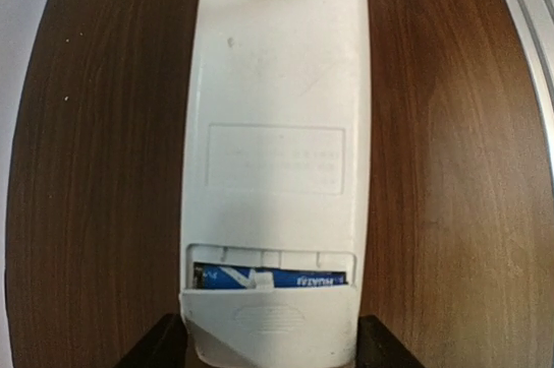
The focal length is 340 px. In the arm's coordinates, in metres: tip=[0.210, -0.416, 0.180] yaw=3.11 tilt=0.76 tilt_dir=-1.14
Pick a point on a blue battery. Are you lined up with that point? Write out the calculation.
Blue battery: pixel (211, 277)
Going straight down, the gripper lands at: (269, 333)
Offset right in the picture ≈ -0.014 m
Offset up in the picture ≈ 0.018 m
Picture right, in the arm's axes = (cos(yaw), sin(yaw)) = (cos(3.11), sin(3.11)) = (-1.000, 0.032)
Picture up, in the arm's axes = (-sin(yaw), cos(yaw)) = (-0.032, -1.000)
Move = offset right × picture right + offset up × picture up = -0.014 × (-1.000, 0.032) + 0.018 × (-0.032, -1.000) = (0.013, -0.018) m
New position = tip + move = (0.210, -0.416) + (0.013, -0.018) = (0.223, -0.434) m
Distance to move = √(0.013² + (-0.018)²) = 0.022 m
Lined up (within 0.02 m)? 0.022 ≥ 0.02, so no
